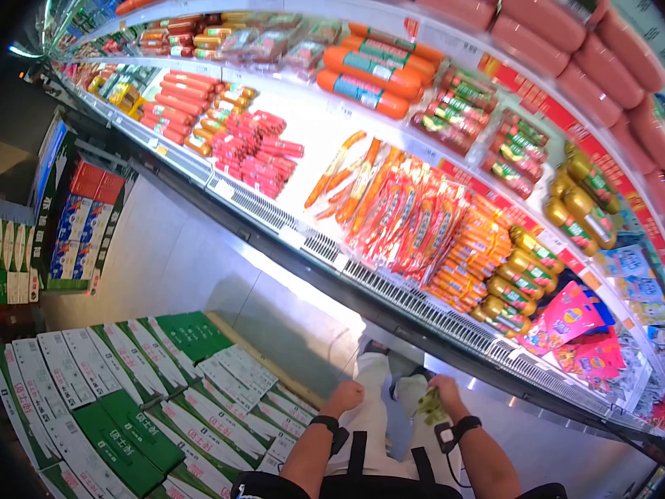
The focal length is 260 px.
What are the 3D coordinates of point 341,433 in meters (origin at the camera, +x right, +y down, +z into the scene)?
(0.014, 0.392, 0.444)

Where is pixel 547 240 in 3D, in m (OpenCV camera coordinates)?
(0.537, -0.022, 0.475)

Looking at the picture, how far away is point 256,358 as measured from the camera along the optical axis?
112.1 cm

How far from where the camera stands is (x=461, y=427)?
38.5 cm

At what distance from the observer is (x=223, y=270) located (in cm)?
126.5

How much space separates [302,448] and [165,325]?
2.712 ft

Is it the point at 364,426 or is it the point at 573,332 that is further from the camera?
the point at 573,332

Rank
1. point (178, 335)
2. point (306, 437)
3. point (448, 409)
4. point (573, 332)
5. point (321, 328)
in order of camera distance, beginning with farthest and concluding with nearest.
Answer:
1. point (321, 328)
2. point (178, 335)
3. point (573, 332)
4. point (448, 409)
5. point (306, 437)

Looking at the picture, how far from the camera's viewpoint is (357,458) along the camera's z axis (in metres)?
0.41

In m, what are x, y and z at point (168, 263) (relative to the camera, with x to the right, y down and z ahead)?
(-1.062, 0.092, 1.405)

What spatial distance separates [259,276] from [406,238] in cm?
76.5

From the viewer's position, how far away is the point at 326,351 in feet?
3.83

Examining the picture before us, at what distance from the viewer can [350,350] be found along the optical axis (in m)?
1.18

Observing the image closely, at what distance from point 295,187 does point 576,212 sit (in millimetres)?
829

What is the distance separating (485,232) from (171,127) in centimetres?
134.2

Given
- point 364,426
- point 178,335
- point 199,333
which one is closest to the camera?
point 364,426

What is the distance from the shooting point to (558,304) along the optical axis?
0.57 meters

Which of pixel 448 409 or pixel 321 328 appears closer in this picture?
pixel 448 409

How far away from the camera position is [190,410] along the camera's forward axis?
0.61m

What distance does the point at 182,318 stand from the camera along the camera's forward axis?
0.99m

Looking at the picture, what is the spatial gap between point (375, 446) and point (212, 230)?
48.27 inches

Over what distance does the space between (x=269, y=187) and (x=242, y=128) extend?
9.20 inches
